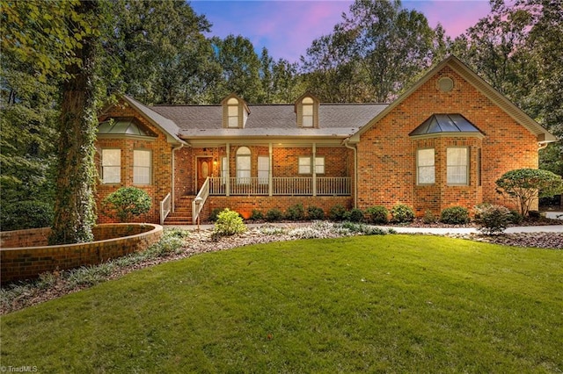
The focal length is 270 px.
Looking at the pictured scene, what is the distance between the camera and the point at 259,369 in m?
2.88

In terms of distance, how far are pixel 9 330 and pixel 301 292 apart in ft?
13.5

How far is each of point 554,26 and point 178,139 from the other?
62.8 ft

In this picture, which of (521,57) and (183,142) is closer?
(183,142)

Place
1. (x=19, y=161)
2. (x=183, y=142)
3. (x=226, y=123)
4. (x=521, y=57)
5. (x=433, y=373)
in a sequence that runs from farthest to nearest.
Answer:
(x=521, y=57), (x=226, y=123), (x=183, y=142), (x=19, y=161), (x=433, y=373)

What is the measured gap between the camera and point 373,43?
2725 centimetres

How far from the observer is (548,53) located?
13.2 m

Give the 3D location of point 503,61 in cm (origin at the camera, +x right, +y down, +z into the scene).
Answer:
(1967, -1110, 2383)

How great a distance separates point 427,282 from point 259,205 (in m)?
9.57

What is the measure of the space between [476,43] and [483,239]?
2528 cm

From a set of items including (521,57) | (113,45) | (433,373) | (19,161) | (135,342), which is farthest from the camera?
(521,57)

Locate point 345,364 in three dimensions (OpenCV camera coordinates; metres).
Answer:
(0.69, 1.92, 2.91)

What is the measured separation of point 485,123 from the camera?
12.1 metres

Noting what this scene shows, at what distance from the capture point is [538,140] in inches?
467

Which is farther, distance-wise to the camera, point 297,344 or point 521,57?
point 521,57

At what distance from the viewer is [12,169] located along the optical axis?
10.1m

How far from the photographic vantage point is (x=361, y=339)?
330 cm

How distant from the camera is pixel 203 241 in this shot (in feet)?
26.4

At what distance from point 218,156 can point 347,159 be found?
7267 mm

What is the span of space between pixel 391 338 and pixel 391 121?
36.4 ft

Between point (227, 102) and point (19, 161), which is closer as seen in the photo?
point (19, 161)

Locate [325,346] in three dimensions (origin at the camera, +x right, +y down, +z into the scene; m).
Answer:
(0.52, 1.89, 3.18)

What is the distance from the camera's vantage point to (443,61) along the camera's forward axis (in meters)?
12.0
